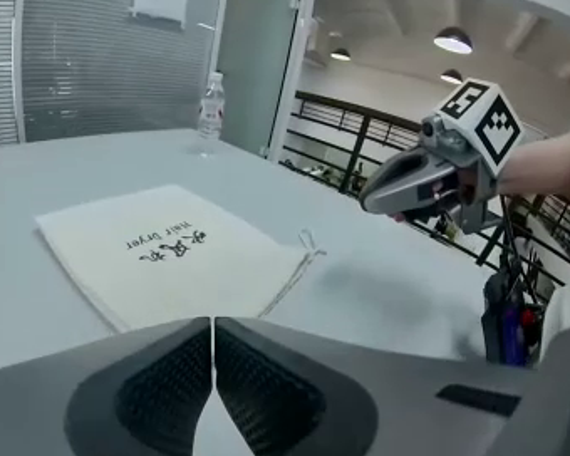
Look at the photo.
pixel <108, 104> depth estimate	94 centimetres
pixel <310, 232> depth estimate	45 centimetres
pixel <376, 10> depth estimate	270 centimetres
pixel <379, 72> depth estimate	417 centimetres
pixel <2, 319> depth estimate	13 centimetres
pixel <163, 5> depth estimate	88 centimetres
